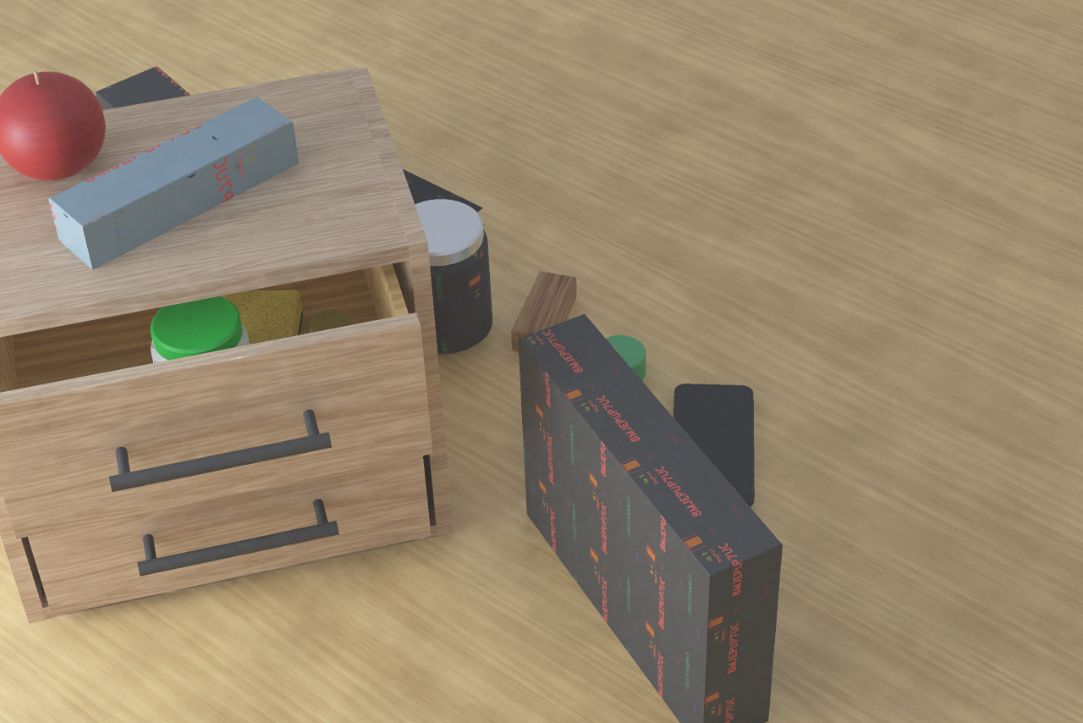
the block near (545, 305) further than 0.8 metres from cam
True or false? True
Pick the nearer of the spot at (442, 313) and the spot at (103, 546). spot at (103, 546)
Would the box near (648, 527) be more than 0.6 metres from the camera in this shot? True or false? True
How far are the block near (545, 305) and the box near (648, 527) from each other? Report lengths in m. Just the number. 0.43
